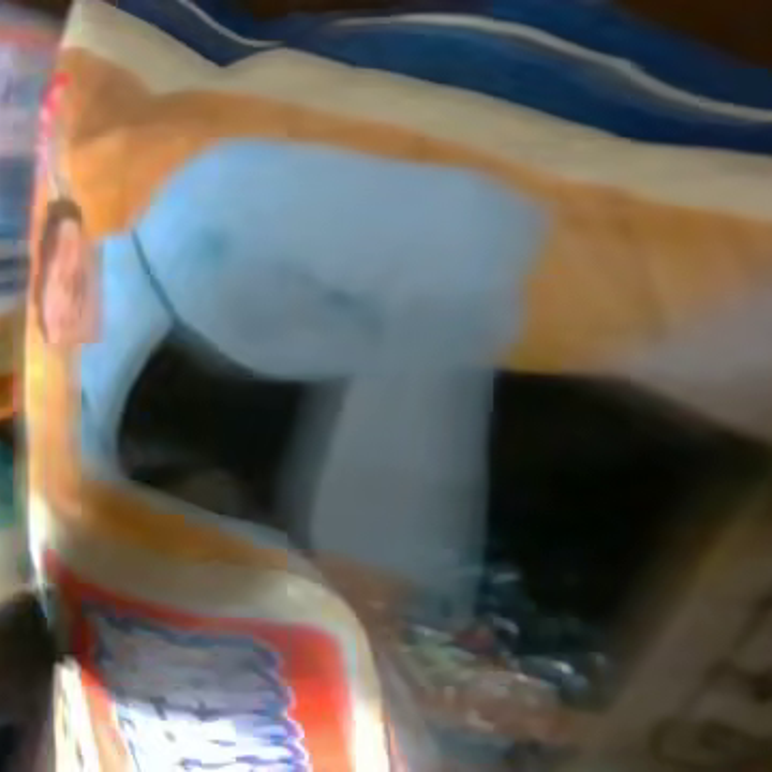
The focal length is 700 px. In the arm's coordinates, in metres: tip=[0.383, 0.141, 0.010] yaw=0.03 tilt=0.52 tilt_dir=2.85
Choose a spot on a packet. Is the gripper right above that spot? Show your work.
Packet: at (515, 417)
Where the gripper would land: (348, 638)
Offset right in the image ~ 0.023 m
Offset up in the image ~ 0.039 m
Image right, in the arm's axes = (cos(yaw), sin(yaw)) = (cos(0.03), sin(0.03)) = (1.000, 0.030)
Image up, in the arm's axes = (-sin(yaw), cos(yaw)) = (-0.030, 1.000)
Move = offset right * image right + offset up * image up = 0.023 * (1.000, 0.030) + 0.039 * (-0.030, 1.000) = (0.022, 0.040) m
New position = tip + move = (0.383, 0.141) + (0.022, 0.040) = (0.405, 0.181) m
Distance to move = sqrt(0.022**2 + 0.040**2) = 0.046 m
Lined up (within 0.02 m)? 0.046 >= 0.02, so no
